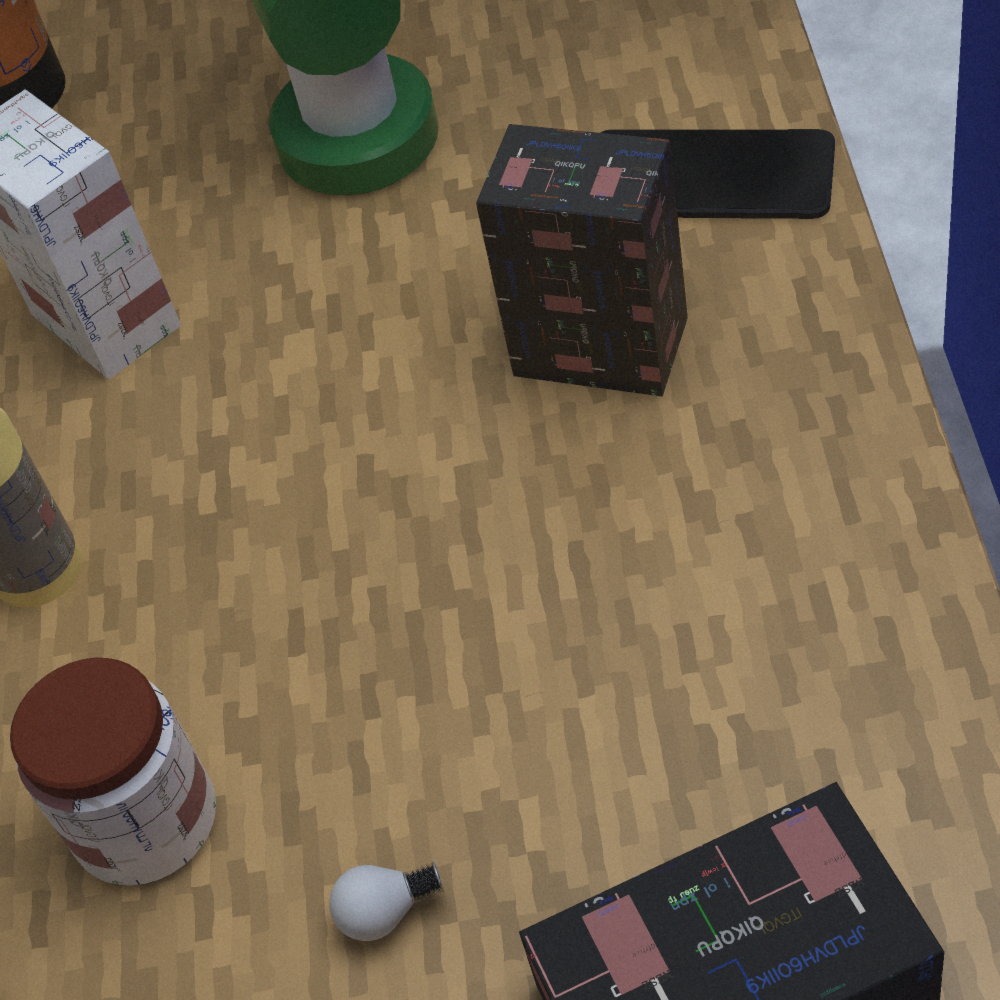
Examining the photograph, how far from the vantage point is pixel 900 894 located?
87.9cm

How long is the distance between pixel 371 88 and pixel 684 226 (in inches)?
8.98

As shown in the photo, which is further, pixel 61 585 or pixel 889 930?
pixel 61 585

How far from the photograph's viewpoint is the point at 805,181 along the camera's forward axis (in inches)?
48.87

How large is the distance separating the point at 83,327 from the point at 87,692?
31.7 cm

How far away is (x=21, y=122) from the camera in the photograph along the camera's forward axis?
1161 mm

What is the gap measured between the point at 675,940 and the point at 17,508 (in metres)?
0.446

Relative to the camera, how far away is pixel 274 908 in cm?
99.3

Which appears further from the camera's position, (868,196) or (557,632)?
(868,196)

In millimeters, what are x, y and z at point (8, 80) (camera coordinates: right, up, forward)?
(-352, 300, 1370)

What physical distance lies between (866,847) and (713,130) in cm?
56.5

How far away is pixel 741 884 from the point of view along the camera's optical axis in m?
0.893

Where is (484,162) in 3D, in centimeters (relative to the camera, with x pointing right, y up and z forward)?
(-1.1, 23.1, 130.8)

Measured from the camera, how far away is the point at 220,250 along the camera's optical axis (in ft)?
4.246

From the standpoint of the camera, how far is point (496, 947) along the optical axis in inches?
37.89

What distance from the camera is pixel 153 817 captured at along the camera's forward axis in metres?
0.966

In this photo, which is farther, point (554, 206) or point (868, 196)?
point (868, 196)
